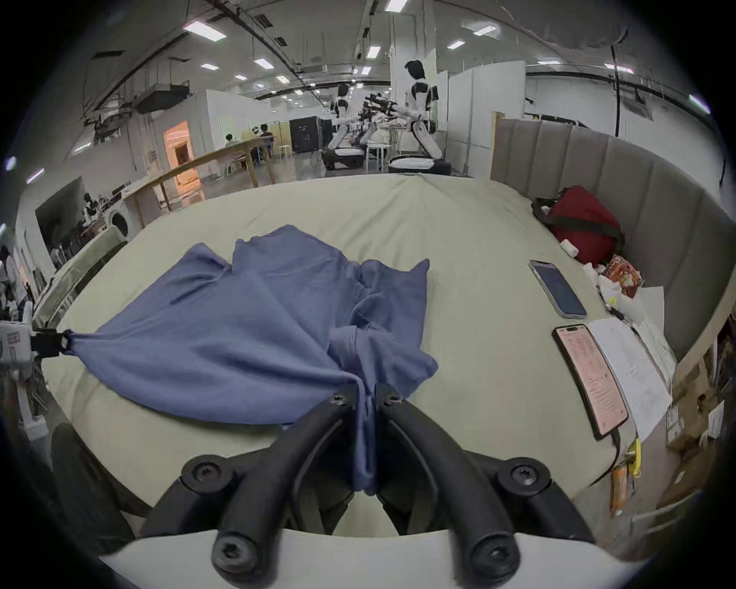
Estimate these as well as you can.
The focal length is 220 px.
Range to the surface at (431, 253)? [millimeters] approximately 366 millimetres
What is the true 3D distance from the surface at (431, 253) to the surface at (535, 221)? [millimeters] approximately 441 millimetres
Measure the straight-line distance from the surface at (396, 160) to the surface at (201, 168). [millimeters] approximately 6487 millimetres
